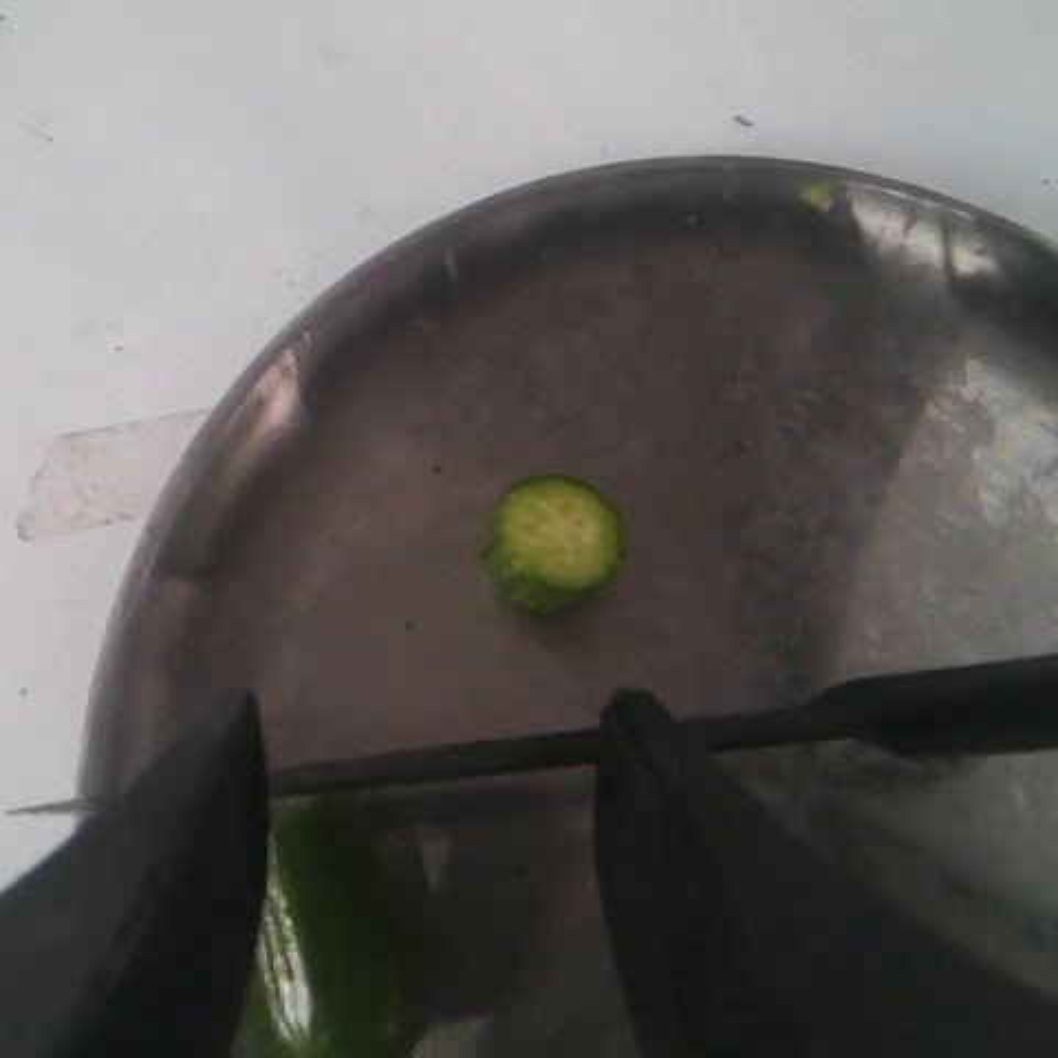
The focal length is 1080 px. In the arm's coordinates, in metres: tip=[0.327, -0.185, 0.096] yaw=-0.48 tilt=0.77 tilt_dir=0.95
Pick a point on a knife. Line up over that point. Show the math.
Knife: at (525, 757)
Going straight down, the gripper lands at: (375, 829)
Gap right in the picture: about 0.028 m
Gap up in the picture: about 0.013 m
Picture right, in the arm's axes = (cos(yaw), sin(yaw)) = (cos(-0.48), sin(-0.48)) = (0.887, -0.462)
Picture up, in the arm's axes = (-sin(yaw), cos(yaw)) = (0.462, 0.887)
Move = gap right * picture right + gap up * picture up = 0.028 * (0.887, -0.462) + 0.013 * (0.462, 0.887) = (0.031, -0.001) m
Goal = tip + move = (0.327, -0.185) + (0.031, -0.001) = (0.358, -0.186) m
Length of the move = sqrt(0.031^2 + (-0.001)^2) = 0.031 m
Lined up already (within 0.02 m)? 0.031 >= 0.02, so no
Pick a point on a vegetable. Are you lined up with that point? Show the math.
Vegetable: at (325, 937)
Going straight down, the gripper lands at: (375, 829)
Gap right in the picture: about -0.008 m
Gap up in the picture: about -0.017 m
Picture right, in the arm's axes = (cos(yaw), sin(yaw)) = (cos(-0.48), sin(-0.48)) = (0.887, -0.462)
Picture up, in the arm's axes = (-sin(yaw), cos(yaw)) = (0.462, 0.887)
Move = gap right * picture right + gap up * picture up = -0.008 * (0.887, -0.462) + (-0.017) * (0.462, 0.887) = (-0.015, -0.011) m
Goal = tip + move = (0.327, -0.185) + (-0.015, -0.011) = (0.312, -0.196) m
Length of the move = sqrt((-0.015)^2 + (-0.011)^2) = 0.019 m
Lined up (within 0.02 m)? 0.019 < 0.02, so yes
